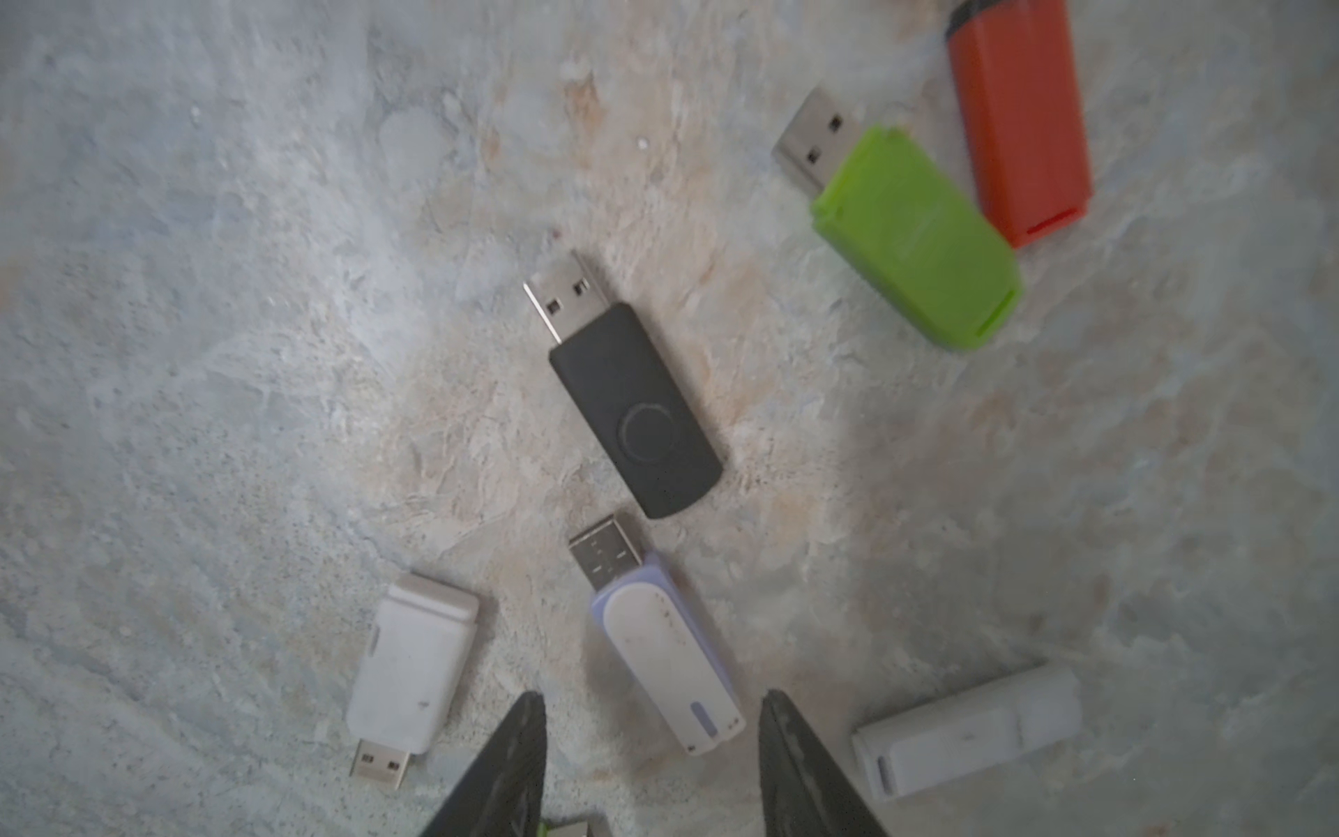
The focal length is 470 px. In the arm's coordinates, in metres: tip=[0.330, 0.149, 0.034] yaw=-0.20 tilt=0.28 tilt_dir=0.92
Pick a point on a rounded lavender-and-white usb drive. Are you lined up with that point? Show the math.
Rounded lavender-and-white usb drive: at (667, 646)
Where the gripper would land: (644, 659)
Error right in the image ≈ 0.005 m
Error up in the image ≈ 0.003 m
Image right, in the arm's axes = (cos(yaw), sin(yaw)) = (cos(-0.20), sin(-0.20)) = (0.980, -0.199)
Image up, in the arm's axes = (-sin(yaw), cos(yaw)) = (0.199, 0.980)
Move = error right × image right + error up × image up = 0.005 × (0.980, -0.199) + 0.003 × (0.199, 0.980) = (0.005, 0.002) m
Target = tip + move = (0.330, 0.149) + (0.005, 0.002) = (0.335, 0.151) m
Length of the move = √(0.005² + 0.002²) = 0.005 m
Lined up (within 0.02 m)? 0.005 < 0.02, so yes
